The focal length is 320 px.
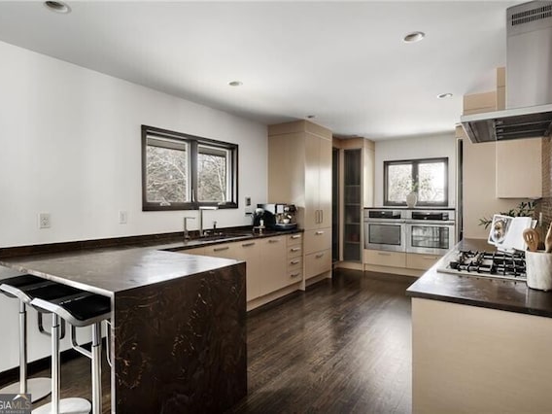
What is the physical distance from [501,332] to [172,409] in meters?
1.52

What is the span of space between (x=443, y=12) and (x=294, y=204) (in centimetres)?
300

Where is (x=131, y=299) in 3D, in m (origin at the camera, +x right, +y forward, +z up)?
(-0.64, 1.43, -0.41)

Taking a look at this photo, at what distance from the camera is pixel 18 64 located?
7.82 feet

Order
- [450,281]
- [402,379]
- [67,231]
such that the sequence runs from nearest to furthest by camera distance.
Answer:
[450,281] → [402,379] → [67,231]

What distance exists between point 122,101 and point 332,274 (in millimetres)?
4055

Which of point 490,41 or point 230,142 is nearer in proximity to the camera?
point 490,41

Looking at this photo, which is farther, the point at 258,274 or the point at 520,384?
the point at 258,274

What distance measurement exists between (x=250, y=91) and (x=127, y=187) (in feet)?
5.04

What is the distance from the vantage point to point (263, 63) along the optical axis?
2.64 meters

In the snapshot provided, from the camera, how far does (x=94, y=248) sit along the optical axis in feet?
9.05

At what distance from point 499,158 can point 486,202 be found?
81 centimetres

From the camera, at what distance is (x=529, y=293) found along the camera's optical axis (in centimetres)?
135

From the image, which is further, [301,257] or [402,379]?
[301,257]

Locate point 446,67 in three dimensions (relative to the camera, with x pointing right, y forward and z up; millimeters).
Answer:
(1432, 2677, 1170)

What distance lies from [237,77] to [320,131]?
2.18m

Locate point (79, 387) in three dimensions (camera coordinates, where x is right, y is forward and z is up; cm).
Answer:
(-131, 217, -120)

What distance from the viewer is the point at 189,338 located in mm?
1704

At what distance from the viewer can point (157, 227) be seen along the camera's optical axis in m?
3.33

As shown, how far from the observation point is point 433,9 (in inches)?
73.6

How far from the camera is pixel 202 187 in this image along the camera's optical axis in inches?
153

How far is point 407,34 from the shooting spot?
84.6 inches

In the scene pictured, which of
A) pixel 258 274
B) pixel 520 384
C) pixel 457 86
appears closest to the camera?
pixel 520 384
